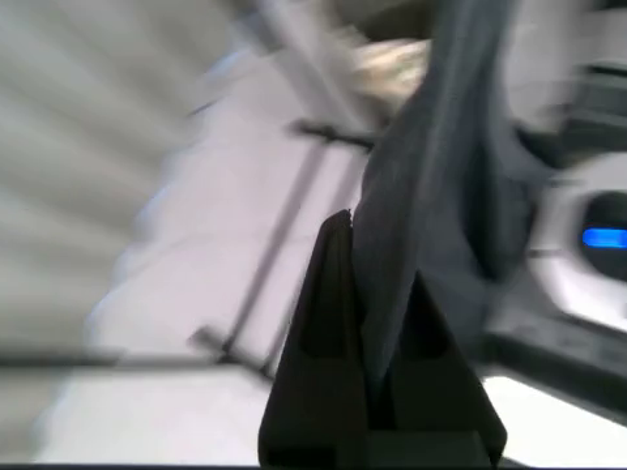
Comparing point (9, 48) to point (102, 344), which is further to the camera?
point (102, 344)

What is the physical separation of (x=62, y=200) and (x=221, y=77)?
0.674 meters

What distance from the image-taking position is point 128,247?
4.788 ft

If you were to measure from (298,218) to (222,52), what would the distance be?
0.754m

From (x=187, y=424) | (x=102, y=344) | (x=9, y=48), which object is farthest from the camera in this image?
(x=102, y=344)

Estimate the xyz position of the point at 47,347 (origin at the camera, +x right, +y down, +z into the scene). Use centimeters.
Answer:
(-86.7, 36.9, 138.8)

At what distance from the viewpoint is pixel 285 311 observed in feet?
3.875

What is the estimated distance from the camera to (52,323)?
1386 millimetres

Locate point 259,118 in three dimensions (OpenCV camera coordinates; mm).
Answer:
(-179, -388, 1418)

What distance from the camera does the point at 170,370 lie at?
1271mm

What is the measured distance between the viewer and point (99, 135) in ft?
4.340

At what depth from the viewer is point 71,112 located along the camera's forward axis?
121.9 cm

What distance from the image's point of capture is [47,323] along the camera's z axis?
1369mm

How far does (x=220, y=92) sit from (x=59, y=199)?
63.3 centimetres

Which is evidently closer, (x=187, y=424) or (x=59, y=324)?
(x=187, y=424)

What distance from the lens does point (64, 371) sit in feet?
4.463

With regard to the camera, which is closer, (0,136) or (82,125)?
(0,136)

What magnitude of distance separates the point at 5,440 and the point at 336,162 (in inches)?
54.10

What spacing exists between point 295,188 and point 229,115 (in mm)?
405

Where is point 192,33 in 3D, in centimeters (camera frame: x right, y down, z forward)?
(-41.4, -69.4, 146.2)

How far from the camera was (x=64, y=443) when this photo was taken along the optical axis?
1328 millimetres

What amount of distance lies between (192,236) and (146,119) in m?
0.421

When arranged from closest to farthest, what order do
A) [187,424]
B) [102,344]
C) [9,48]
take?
[9,48] → [187,424] → [102,344]
